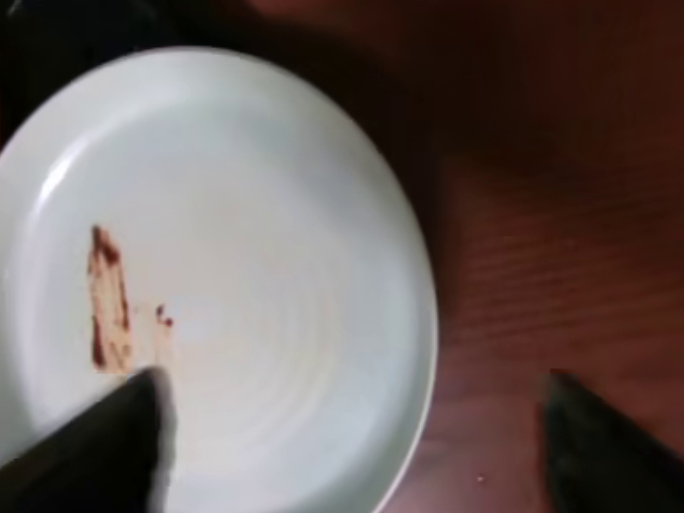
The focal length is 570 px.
Operator: How far past the fingertips, in the pointing direction, is the round tray at <124, 4>?
A) 18 cm
B) 39 cm
C) 84 cm
D) 8 cm
Robot: A
Operator: In the hand cam, gripper up or down to aim squarely at the round tray at <124, 4>?
A) up
B) down
Robot: A
Operator: What side-to-side motion aligns the claw with the round tray at <124, 4>?
A) 9 cm to the right
B) 9 cm to the left
Robot: B
